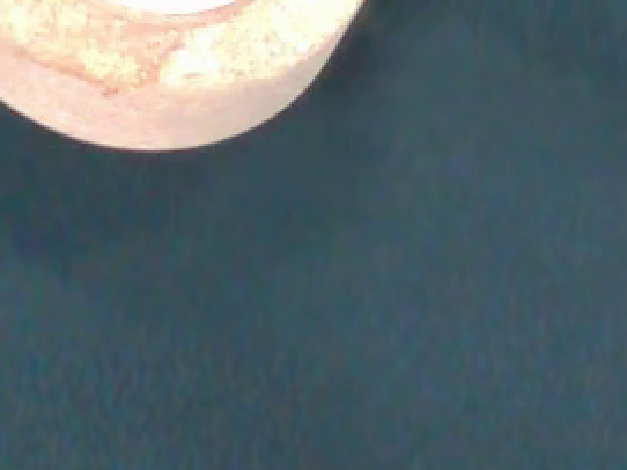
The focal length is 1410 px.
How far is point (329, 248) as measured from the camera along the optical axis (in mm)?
259

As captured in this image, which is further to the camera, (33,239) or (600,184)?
(600,184)

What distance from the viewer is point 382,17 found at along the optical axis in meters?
0.273

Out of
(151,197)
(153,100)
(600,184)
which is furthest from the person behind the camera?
(600,184)

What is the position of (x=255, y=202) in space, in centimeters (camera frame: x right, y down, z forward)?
(-1.0, -0.6, 25.7)

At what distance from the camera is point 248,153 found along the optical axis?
259 millimetres

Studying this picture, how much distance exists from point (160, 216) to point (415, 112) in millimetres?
53

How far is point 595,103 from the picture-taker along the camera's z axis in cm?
28.0

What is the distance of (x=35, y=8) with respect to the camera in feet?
0.739

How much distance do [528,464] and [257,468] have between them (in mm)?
50

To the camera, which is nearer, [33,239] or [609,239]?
[33,239]

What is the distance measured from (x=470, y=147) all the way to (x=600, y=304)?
0.039 m

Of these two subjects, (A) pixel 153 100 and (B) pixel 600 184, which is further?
(B) pixel 600 184

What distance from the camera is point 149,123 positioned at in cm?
24.3

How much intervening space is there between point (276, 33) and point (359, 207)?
0.042 m

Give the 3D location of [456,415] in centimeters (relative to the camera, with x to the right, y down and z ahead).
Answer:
(2.6, 3.3, 25.7)

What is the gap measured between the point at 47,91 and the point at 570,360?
0.107m

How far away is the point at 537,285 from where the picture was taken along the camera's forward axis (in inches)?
10.51

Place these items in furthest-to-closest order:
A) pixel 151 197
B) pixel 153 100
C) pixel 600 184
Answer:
pixel 600 184 > pixel 151 197 > pixel 153 100

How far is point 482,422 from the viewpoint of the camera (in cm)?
25.7

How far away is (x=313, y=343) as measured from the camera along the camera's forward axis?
0.832ft

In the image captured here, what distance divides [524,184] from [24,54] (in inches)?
3.88

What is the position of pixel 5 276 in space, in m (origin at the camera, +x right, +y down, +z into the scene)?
(-0.051, 0.007, 0.244)
